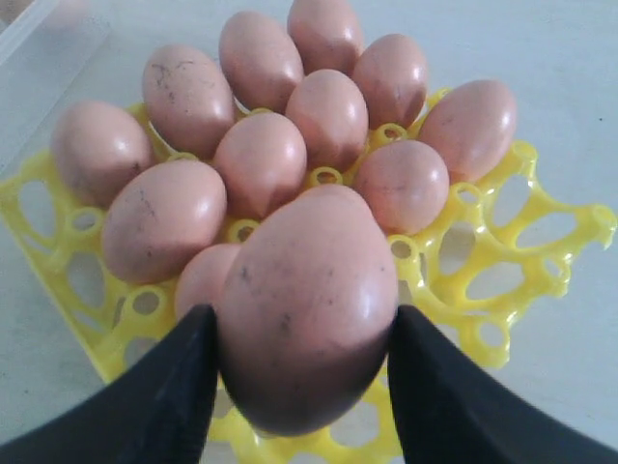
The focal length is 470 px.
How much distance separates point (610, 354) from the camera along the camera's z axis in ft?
0.802

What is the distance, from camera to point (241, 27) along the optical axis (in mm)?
253

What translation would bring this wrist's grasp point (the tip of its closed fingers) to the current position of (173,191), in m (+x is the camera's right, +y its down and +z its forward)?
(-0.052, -0.039, 0.069)

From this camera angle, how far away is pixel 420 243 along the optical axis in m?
0.228

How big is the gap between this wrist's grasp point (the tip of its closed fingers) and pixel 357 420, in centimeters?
11.4

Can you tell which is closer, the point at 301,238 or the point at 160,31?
the point at 301,238

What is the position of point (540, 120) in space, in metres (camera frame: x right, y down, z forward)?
(0.159, -0.061, 0.327)

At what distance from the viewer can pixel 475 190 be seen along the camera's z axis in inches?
9.24

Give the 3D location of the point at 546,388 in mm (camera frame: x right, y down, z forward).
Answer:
(115, 86, 232)

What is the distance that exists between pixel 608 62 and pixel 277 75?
279 mm

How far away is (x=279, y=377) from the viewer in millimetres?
99

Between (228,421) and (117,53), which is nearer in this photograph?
(228,421)

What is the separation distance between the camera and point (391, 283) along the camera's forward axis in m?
0.109

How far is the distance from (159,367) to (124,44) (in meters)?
0.307

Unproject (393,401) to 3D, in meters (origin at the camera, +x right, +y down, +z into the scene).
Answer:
(0.020, 0.045, 0.113)

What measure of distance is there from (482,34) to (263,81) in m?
0.217

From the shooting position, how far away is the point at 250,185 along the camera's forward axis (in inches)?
8.25

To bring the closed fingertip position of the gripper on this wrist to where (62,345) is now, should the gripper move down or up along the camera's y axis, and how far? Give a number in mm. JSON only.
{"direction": "down", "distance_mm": 34}

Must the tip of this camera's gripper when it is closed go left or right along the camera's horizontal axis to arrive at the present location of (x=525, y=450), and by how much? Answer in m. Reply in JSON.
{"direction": "right", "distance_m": 0.029}

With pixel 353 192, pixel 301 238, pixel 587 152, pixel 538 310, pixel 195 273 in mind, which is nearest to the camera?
pixel 301 238

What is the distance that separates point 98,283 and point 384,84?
0.177 metres

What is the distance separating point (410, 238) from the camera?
0.221 metres

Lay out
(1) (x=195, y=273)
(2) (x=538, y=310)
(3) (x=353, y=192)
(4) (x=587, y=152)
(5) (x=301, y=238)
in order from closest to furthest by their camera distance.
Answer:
(5) (x=301, y=238), (1) (x=195, y=273), (3) (x=353, y=192), (2) (x=538, y=310), (4) (x=587, y=152)

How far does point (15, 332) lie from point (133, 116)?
12.1 centimetres

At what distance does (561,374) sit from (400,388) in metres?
0.171

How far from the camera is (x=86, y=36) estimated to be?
318 millimetres

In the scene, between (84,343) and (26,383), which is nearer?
(84,343)
